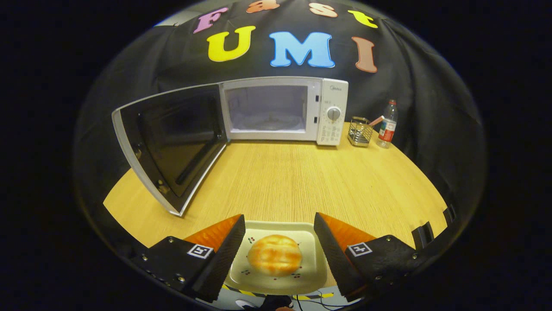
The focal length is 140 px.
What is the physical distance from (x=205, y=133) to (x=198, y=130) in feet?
0.110

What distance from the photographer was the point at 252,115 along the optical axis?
0.446 meters

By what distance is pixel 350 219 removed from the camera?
219mm

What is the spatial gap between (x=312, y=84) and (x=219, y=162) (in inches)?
14.45

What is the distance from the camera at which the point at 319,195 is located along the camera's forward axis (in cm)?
27.8

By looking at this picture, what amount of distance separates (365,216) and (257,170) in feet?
0.910

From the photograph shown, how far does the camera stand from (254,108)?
0.431 metres

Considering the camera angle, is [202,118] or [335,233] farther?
[202,118]

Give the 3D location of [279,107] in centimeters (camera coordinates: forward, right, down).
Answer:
(42.5, 0.0, -19.8)

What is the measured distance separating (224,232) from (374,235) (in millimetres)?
247

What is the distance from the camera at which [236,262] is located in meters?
0.156

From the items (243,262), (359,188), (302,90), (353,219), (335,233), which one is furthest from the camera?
(302,90)

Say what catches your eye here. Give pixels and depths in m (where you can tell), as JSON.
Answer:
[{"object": "white microwave", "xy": [332, 112], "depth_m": 0.360}, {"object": "round golden bun", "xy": [274, 255]}, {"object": "wire holder", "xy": [360, 131]}, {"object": "plastic bottle", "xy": [387, 125], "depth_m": 0.398}, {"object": "pale square plate", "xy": [312, 258], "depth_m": 0.160}]

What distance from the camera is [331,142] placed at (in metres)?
0.432

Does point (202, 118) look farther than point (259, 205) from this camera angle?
Yes

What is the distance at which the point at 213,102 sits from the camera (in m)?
0.347

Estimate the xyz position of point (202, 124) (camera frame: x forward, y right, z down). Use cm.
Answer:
(31.5, -19.9, -10.9)

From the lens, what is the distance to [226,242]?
0.084m
